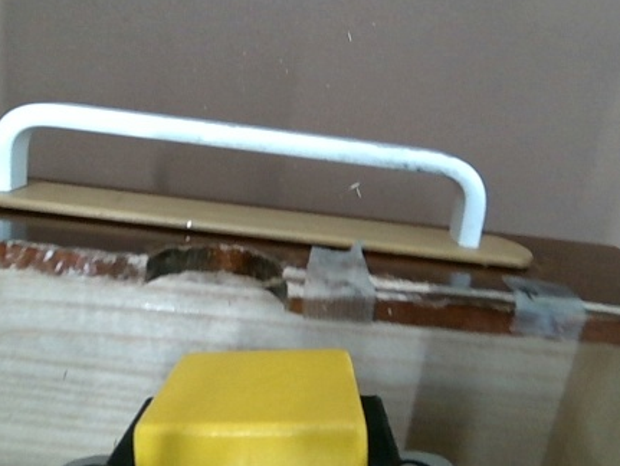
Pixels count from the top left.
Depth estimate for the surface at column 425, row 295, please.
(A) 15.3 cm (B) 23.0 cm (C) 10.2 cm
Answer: (A)
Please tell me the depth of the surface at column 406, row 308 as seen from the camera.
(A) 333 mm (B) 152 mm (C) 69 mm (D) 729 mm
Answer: (B)
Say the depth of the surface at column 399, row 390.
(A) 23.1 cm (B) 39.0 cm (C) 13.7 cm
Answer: (A)
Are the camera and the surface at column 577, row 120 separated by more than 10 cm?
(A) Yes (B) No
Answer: (A)
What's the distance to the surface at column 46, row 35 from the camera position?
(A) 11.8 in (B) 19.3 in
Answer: (A)
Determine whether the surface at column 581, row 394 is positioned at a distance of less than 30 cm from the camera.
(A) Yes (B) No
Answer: (A)
